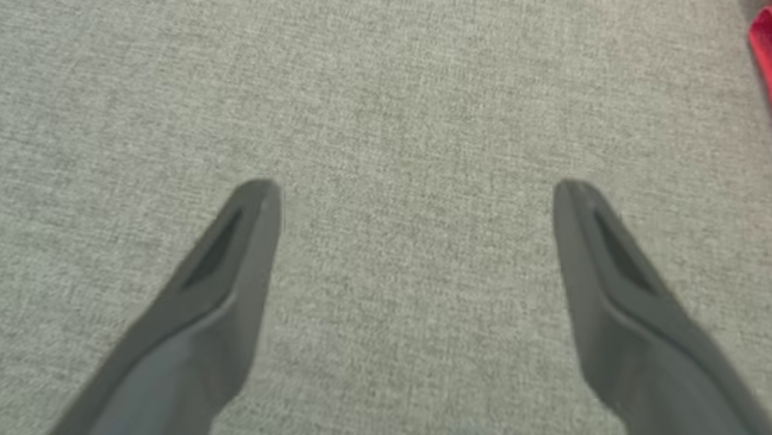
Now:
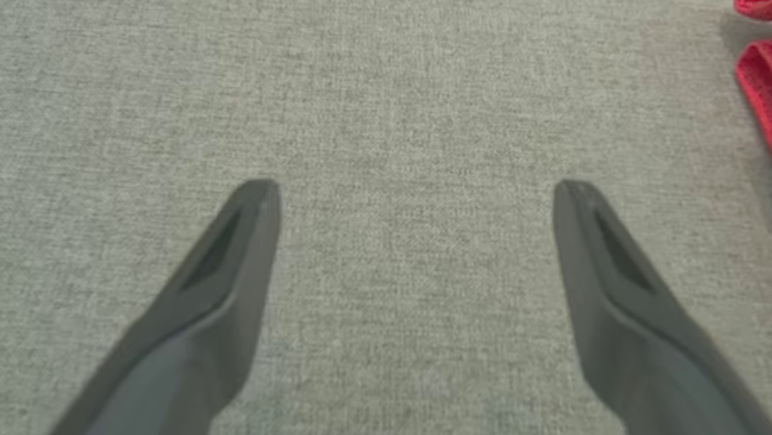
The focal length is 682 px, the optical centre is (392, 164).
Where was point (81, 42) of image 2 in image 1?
out of view
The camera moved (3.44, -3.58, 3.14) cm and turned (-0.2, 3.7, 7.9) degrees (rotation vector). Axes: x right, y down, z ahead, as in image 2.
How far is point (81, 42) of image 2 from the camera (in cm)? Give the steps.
In image 1: out of view, so can't triangulate
Depth ≈ 19.6 cm
